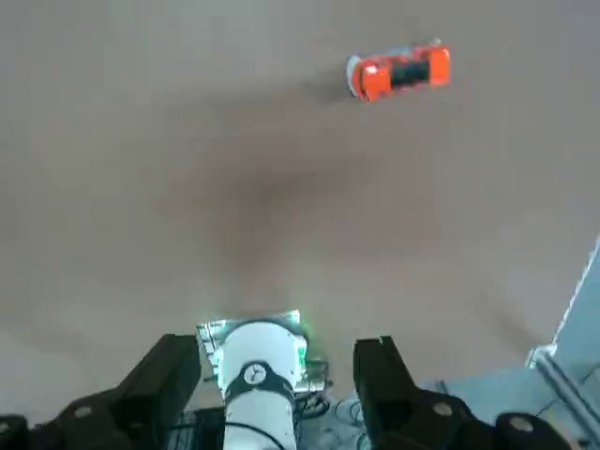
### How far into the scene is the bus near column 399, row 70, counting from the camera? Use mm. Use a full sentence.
The estimated depth of the bus near column 399, row 70 from the camera is 438 millimetres.

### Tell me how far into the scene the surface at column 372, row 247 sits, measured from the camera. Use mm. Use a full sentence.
The depth of the surface at column 372, row 247 is 634 millimetres.

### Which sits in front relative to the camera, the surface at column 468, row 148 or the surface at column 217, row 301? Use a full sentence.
Of the surface at column 468, row 148 and the surface at column 217, row 301, the one in front from the camera's view is the surface at column 468, row 148.

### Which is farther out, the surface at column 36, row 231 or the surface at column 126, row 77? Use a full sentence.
Between the surface at column 36, row 231 and the surface at column 126, row 77, the one lying at greater depth is the surface at column 36, row 231.

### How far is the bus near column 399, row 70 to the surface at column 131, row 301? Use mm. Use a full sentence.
The bus near column 399, row 70 and the surface at column 131, row 301 sit about 568 millimetres from each other.

